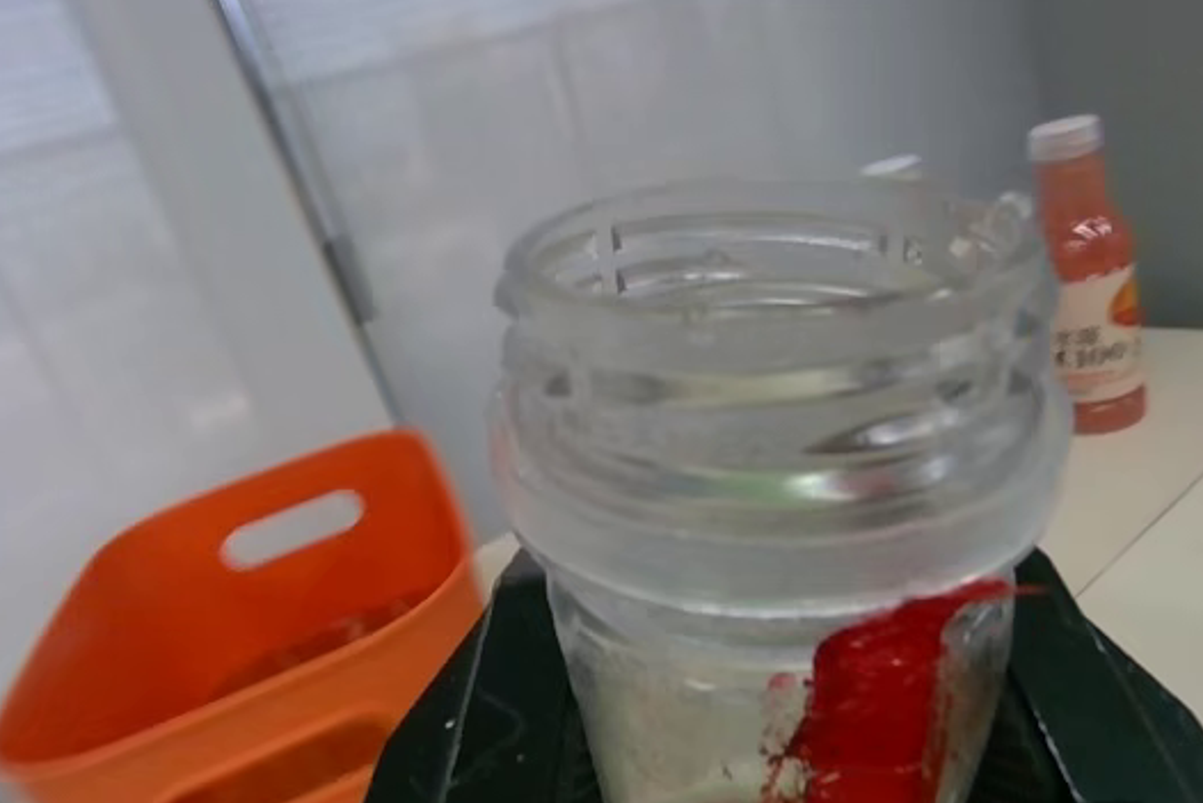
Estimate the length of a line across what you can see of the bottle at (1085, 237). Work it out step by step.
True size ≈ 19.9 cm
Endpoints: (1072, 116), (1108, 430)
Size in pixels = √((1108 - 1072)² + (430 - 116)²) = 316 px
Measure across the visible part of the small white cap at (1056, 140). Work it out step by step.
True size ≈ 4.4 cm
Endpoints: (1027, 148), (1100, 130)
Size in pixels = √((1100 - 1027)² + (148 - 130)²) = 75 px
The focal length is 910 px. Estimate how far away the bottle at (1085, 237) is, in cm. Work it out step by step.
Depth = focal length × true size / size in pixels = 910 × 19.9 / 316 = 57.3 cm
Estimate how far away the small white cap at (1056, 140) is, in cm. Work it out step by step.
Depth = focal length × true size / size in pixels = 910 × 4.4 / 75 = 53.4 cm
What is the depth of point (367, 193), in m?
0.672
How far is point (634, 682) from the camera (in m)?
0.061
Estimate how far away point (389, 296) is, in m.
0.690
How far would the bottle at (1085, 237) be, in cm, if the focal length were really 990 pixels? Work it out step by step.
Depth = focal length × true size / size in pixels = 990 × 19.9 / 316 = 62.3 cm
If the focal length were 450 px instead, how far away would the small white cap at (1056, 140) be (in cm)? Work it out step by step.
Depth = focal length × true size / size in pixels = 450 × 4.4 / 75 = 26.4 cm
